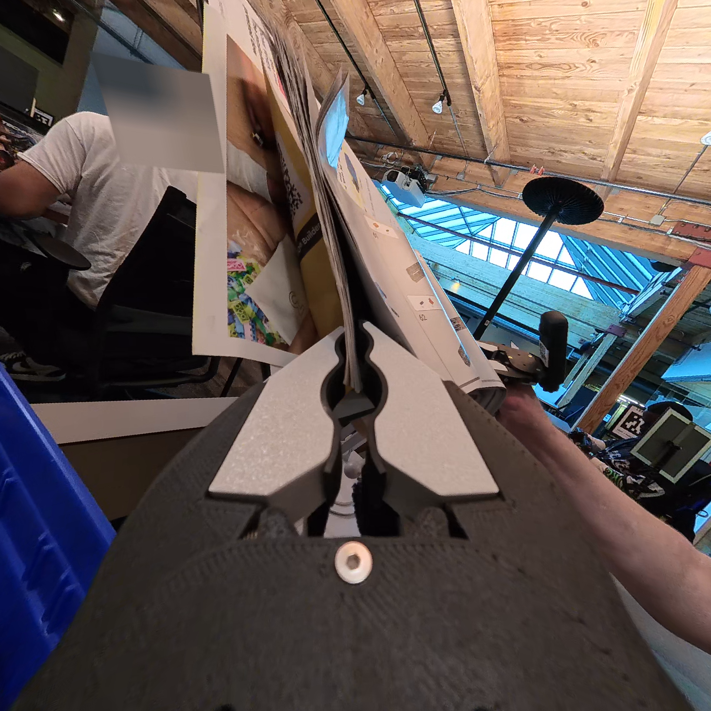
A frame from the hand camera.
[request] Which is farther from the spot the photo was taken from, the bare forearm at column 596, row 500 or the blue bin at column 34, row 519? Reply in plain English.
[reply] The farther one is the bare forearm.
[request] What's the distance from my viewpoint to the white shirt at column 96, row 200? Reply in plain English.
[reply] The depth is 0.887 m.
[request] Check which of the spot at column 550, row 46 and the instruction booklet at column 327, row 215 is farther from the camera. Reply in plain English.
[reply] The spot at column 550, row 46, by depth.
[request] Can you measure the blue bin at column 34, row 519 to the white shirt at column 96, row 200? Reply in plain English.
[reply] Somewhere around 1.106 m.
[request] which is nearer, the spot at column 40, row 387 or the spot at column 355, row 267
Reply in plain English.
[reply] The nearer one is the spot at column 355, row 267.
[request] which one is more distant the spot at column 73, row 436 or the spot at column 582, row 36
Reply in plain English.
[reply] The spot at column 582, row 36 is further away.
[request] please estimate depth for the spot at column 685, row 188
Reply in plain English.
[reply] Roughly 3.149 m.
